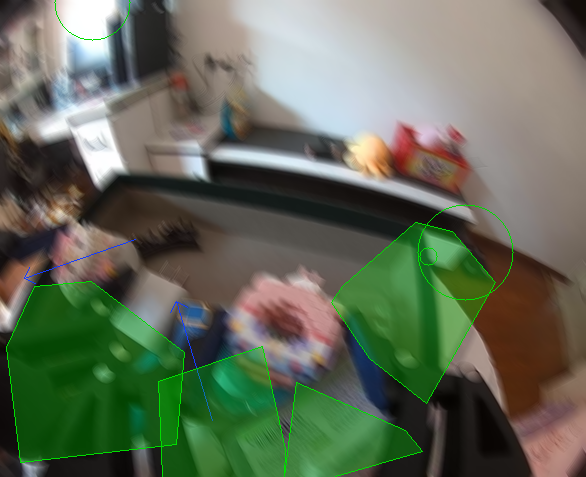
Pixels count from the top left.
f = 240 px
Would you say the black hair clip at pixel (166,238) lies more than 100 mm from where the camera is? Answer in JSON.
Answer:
{"answer": true}
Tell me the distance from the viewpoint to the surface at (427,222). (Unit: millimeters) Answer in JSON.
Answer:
{"answer_mm": 907}
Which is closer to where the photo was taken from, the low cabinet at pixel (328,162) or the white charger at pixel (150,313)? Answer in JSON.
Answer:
{"answer": "white charger"}
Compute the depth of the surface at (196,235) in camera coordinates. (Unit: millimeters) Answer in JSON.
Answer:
{"answer_mm": 199}
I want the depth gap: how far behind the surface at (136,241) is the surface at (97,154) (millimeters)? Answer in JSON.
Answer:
{"answer_mm": 543}
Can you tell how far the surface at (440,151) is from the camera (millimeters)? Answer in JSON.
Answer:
{"answer_mm": 862}
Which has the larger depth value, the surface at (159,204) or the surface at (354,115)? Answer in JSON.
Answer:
{"answer": "surface at (354,115)"}
